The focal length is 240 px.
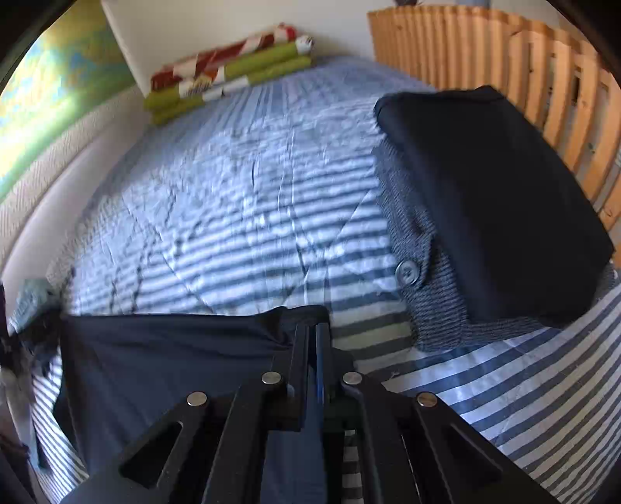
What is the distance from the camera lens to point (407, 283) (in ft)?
0.438

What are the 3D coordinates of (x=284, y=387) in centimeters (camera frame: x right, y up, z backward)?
(-0.9, -4.1, -7.4)

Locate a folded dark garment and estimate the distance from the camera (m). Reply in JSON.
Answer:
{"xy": [496, 202], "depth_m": 0.126}

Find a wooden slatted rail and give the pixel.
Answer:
[504, 78]

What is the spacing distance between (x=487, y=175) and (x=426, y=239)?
0.090 m

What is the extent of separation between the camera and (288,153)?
0.323 m

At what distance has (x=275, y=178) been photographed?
293 millimetres

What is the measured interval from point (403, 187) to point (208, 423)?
18.3 centimetres

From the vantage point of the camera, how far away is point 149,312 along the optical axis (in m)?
0.224

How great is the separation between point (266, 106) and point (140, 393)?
0.723 metres

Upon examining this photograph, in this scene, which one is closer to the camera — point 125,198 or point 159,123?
point 125,198

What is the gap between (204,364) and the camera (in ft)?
0.570

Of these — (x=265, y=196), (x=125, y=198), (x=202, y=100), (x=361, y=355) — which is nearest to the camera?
(x=361, y=355)

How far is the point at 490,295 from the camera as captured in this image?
0.098 m

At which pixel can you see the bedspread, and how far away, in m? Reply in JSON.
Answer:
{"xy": [241, 216], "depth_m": 0.265}

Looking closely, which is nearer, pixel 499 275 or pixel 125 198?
pixel 499 275

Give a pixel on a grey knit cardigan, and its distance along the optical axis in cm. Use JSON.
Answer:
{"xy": [438, 306], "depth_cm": 12.4}

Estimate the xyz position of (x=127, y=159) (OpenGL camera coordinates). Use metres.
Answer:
(-0.890, 0.520, -0.815)

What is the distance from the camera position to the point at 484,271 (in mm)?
105

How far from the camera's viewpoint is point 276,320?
181 millimetres

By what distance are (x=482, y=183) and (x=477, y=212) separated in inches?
1.39
